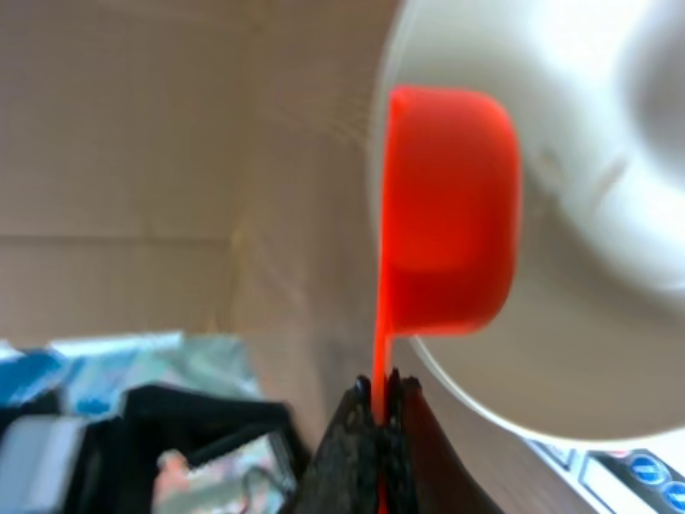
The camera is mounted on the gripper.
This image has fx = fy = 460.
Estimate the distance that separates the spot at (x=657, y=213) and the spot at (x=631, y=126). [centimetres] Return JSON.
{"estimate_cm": 3.4}

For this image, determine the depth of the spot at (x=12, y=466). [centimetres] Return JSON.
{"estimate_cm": 16.9}

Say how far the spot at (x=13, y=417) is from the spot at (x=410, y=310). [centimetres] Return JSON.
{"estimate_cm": 18.1}

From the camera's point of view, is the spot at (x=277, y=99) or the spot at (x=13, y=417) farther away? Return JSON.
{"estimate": "spot at (x=277, y=99)"}

